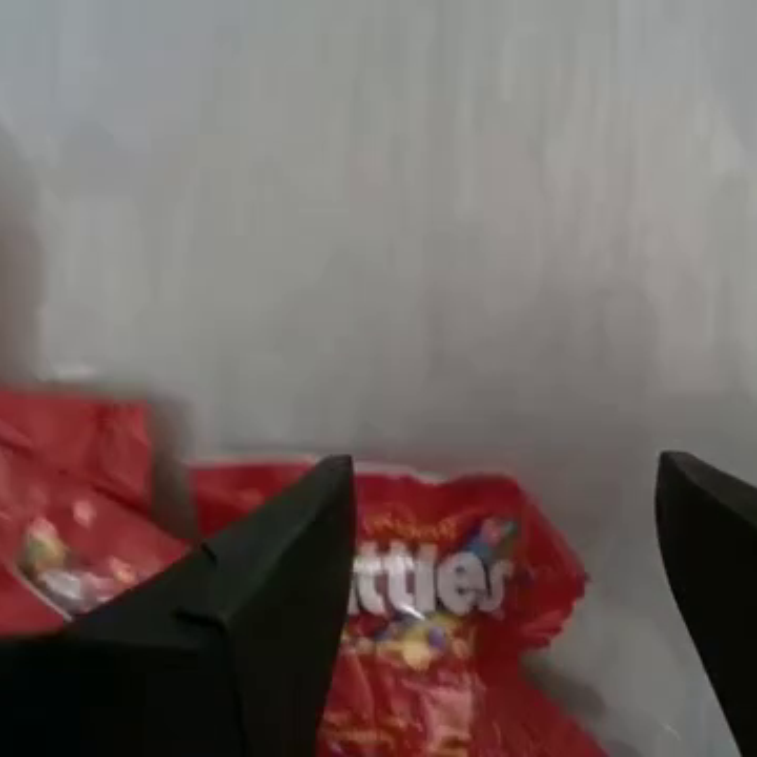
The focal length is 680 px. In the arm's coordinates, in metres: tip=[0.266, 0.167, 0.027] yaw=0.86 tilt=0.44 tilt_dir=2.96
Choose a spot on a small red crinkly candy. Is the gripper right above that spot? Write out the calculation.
Small red crinkly candy: at (465, 568)
Spot straight below the gripper: (533, 474)
Offset right in the picture: about -0.010 m
Offset up in the picture: about -0.016 m
Picture right, in the arm's axes = (cos(yaw), sin(yaw)) = (cos(0.86), sin(0.86)) = (0.652, 0.758)
Picture up, in the arm's axes = (-sin(yaw), cos(yaw)) = (-0.758, 0.652)
Move = offset right * picture right + offset up * picture up = -0.010 * (0.652, 0.758) + (-0.016) * (-0.758, 0.652) = (0.006, -0.018) m
Goal = tip + move = (0.266, 0.167) + (0.006, -0.018) = (0.272, 0.149) m
Length of the move = sqrt(0.006^2 + (-0.018)^2) = 0.019 m
Lined up (within 0.02 m)? 0.019 < 0.02, so yes
